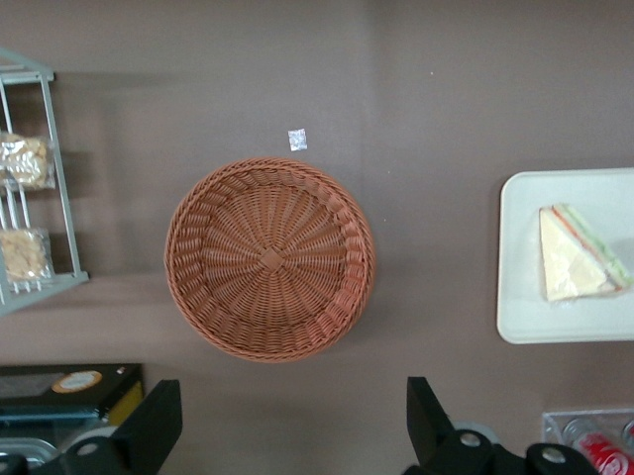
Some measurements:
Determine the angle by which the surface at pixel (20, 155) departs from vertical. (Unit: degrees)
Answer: 83
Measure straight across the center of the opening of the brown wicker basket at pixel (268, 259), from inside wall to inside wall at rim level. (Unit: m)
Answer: 0.27
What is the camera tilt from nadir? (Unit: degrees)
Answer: 7
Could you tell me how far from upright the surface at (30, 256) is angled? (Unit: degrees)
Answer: 76
